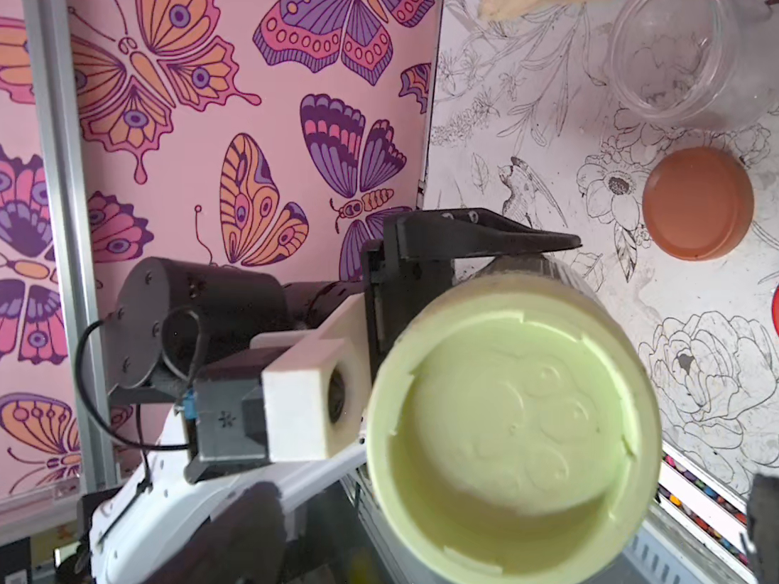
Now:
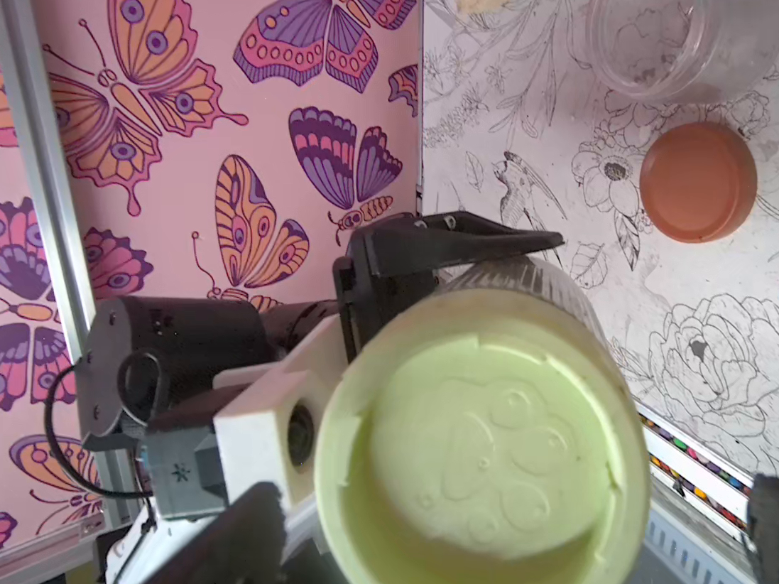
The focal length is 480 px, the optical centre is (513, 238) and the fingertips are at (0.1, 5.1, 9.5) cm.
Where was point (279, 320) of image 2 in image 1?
[298, 296]
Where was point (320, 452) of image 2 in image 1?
[374, 404]
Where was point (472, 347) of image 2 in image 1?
[517, 322]
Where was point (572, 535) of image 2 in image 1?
[586, 497]
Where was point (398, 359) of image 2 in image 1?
[449, 327]
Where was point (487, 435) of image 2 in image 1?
[519, 403]
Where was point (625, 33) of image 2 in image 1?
[639, 56]
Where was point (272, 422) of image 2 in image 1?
[316, 380]
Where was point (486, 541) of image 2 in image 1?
[510, 498]
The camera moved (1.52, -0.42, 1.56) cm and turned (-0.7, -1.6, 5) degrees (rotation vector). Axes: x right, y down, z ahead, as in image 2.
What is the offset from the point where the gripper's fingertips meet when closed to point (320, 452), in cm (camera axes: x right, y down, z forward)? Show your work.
Same point in image 1: (374, 404)
Lens distortion: small
With the camera's turn undone = (374, 404) rotated by (0.7, 1.6, -5) degrees = (403, 407)
Parallax in x = 403 - 320 = 83 px
Pixels from centre = 403 - 513 = -110 px
Depth = (focal length × move right - pixels from centre × move ahead) / parallax = (480 × 1.52 - (-110) × 1.56) / 83 = (729.6 - (-171.6)) / 83 = 901.2 / 83 = 10.9 cm
Right of the camera ≈ -4.4 cm
Down from the camera ≈ 4.6 cm
Offset = (right, down, depth) - fingertips = (-4.4, 4.6, 10.9) - (0.1, 5.1, 9.5) = (-4.5, -0.5, 1.4) cm
Between the fingers? maybe
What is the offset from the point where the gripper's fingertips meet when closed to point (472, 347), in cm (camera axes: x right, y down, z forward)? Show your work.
Same point in image 1: (517, 322)
Lens distortion: small
With the camera's turn undone = (517, 322) rotated by (0.7, 1.6, -5) degrees = (537, 315)
Parallax in x = 537 - 472 = 65 px
Pixels from centre = 537 - 513 = 24 px
Depth = (focal length × move right - pixels from centre × move ahead) / parallax = (480 × 1.52 - 24 × 1.56) / 65 = (729.6 - 37.44) / 65 = 692.16 / 65 = 10.6 cm
Right of the camera = (x - centre x) × depth / focal length = (472 - 513) × 10.6 / 480 = -0.9 cm
Down from the camera = (y - centre y) × depth / focal length = (347 - 238) × 10.6 / 480 = 2.4 cm
Offset = (right, down, depth) - fingertips = (-0.9, 2.4, 10.6) - (0.1, 5.1, 9.5) = (-1.0, -2.7, 1.1) cm
Between the fingers? no
